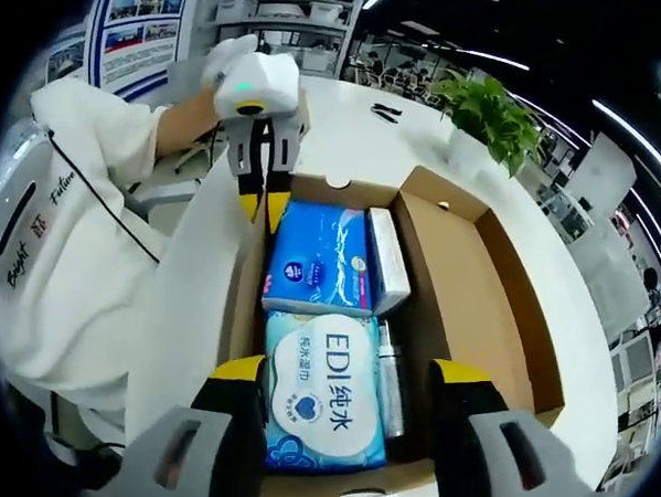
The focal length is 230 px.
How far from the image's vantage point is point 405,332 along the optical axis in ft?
0.671

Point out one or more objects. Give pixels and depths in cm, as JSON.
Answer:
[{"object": "blue tissue pack", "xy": [320, 257], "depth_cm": 21.8}, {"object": "thin silver tube", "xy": [392, 373], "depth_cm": 18.3}, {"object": "potted plant", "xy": [493, 120], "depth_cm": 43.5}, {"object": "slim white carton", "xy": [386, 272], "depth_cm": 21.5}, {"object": "white lid panel", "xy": [482, 292], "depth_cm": 21.2}, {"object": "open cardboard shoe box", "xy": [467, 264], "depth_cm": 22.9}]

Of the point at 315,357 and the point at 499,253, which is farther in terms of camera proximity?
the point at 499,253

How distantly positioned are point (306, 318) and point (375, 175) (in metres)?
0.372

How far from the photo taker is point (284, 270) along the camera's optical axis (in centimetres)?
20.4

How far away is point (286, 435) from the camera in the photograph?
0.116m

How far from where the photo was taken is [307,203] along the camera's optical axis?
0.881 ft

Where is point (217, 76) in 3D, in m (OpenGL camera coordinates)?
(-0.095, 0.144, -0.137)

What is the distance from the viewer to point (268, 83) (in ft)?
0.451

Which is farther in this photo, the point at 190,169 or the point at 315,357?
the point at 190,169

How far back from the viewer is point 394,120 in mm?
786

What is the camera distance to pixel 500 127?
0.433 meters

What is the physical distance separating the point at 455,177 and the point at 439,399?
0.661 m

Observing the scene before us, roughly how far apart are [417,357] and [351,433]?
91mm

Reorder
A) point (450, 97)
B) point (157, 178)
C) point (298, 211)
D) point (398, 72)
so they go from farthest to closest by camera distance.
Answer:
point (398, 72) > point (157, 178) > point (450, 97) > point (298, 211)

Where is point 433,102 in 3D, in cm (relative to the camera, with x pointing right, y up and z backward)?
(218.8, 324.1, -399.7)

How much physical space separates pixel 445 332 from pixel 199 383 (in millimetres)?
227

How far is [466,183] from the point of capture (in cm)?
57.6
